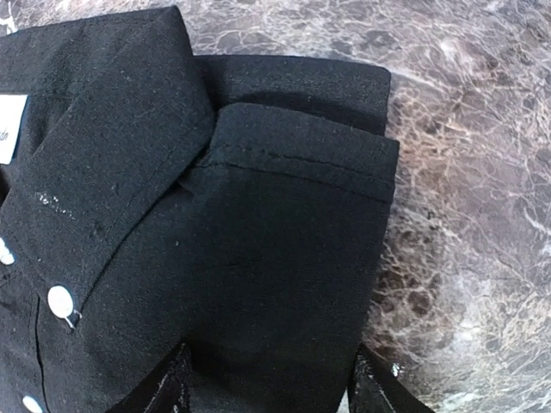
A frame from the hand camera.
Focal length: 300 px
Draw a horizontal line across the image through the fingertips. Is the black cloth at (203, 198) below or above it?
In the image, the black cloth at (203, 198) is above the fingertips.

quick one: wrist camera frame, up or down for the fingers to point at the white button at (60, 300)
That's a move up.

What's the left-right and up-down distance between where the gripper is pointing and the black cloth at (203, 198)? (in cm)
Slide 2.0 centimetres to the left and 5.2 centimetres up.

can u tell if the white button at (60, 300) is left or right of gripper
I'm going with left.

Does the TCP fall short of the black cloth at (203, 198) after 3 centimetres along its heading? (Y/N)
N

